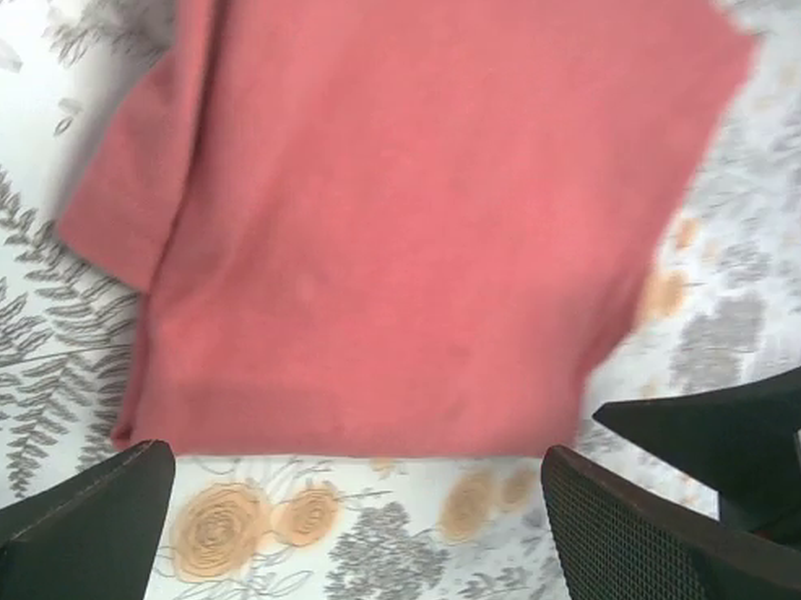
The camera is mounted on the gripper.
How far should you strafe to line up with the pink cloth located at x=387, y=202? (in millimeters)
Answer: Estimate: 11 mm right.
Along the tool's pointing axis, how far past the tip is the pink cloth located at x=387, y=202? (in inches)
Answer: The pink cloth located at x=387, y=202 is 4 in ahead.
